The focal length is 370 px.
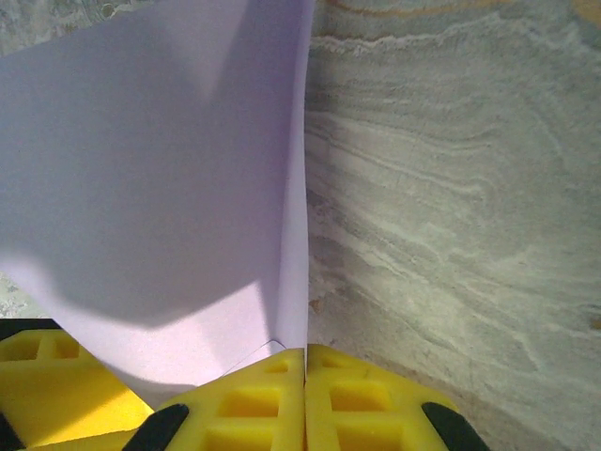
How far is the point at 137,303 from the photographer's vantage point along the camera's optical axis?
0.108 metres

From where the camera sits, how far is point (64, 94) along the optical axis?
8.5 cm

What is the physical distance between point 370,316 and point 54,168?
0.086m

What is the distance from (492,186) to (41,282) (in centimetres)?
10.8

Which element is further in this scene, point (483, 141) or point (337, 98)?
point (337, 98)

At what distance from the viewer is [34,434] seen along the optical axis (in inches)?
4.57

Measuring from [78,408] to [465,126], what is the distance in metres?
0.139

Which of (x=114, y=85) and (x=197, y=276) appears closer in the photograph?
(x=114, y=85)

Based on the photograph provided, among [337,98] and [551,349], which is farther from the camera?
[337,98]

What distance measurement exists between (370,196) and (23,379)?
0.115 metres

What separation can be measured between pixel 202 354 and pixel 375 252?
0.232 feet

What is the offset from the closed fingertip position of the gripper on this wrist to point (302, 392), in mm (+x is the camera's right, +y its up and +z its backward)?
(-1, 4, 25)

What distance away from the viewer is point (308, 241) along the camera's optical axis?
102 mm

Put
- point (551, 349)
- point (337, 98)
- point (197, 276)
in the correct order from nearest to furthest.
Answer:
1. point (551, 349)
2. point (337, 98)
3. point (197, 276)

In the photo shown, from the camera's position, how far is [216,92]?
9.4 cm

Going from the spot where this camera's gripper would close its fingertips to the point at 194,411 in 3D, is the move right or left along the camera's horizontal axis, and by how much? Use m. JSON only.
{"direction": "left", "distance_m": 0.019}

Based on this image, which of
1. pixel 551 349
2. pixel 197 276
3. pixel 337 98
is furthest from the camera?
pixel 197 276

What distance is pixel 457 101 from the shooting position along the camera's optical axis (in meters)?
0.064

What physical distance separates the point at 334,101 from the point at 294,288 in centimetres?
5.2

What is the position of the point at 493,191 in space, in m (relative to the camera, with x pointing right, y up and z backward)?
(0.033, 0.006, -0.063)

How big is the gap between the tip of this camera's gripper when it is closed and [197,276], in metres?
0.042

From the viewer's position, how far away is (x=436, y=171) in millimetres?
70

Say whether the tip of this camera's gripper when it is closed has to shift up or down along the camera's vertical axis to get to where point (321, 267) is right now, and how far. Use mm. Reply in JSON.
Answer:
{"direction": "up", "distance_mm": 24}

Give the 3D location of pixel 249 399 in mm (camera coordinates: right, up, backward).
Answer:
(-10, -34, -72)

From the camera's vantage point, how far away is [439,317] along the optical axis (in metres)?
0.077

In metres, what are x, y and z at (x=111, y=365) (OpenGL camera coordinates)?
(-0.060, -0.044, -0.114)

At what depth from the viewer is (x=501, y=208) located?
0.062m
